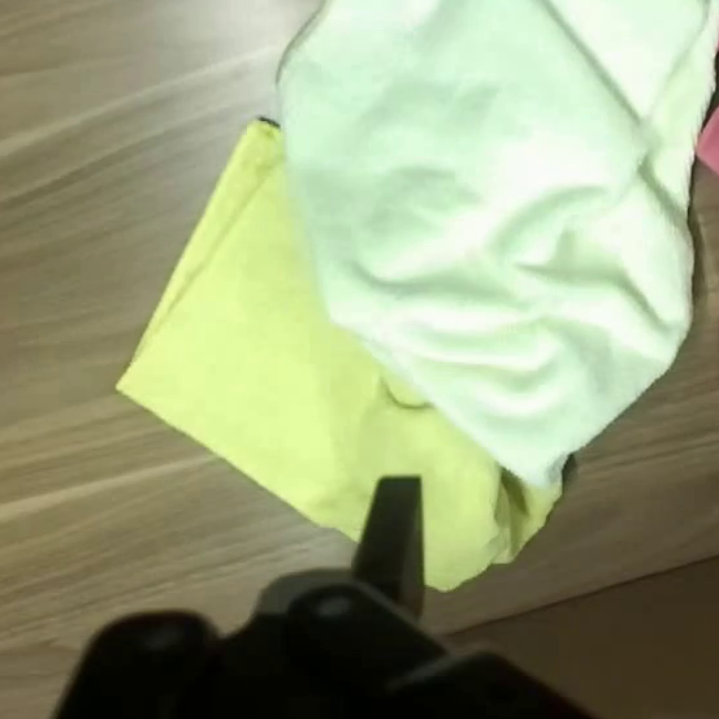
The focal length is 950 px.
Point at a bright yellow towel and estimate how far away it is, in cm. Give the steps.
Pixel: (256, 379)
Endpoints: (186, 251), (555, 500)
Size in the image = sqrt((555 - 186)^2 + (500 - 251)^2) = 445 px
True size ≈ 21.4 cm
Depth = focal length * true size / size in the image = 950 * 21.4 / 445 = 45.7 cm
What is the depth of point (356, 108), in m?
0.418
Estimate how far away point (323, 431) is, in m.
0.474
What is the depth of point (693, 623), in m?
0.440
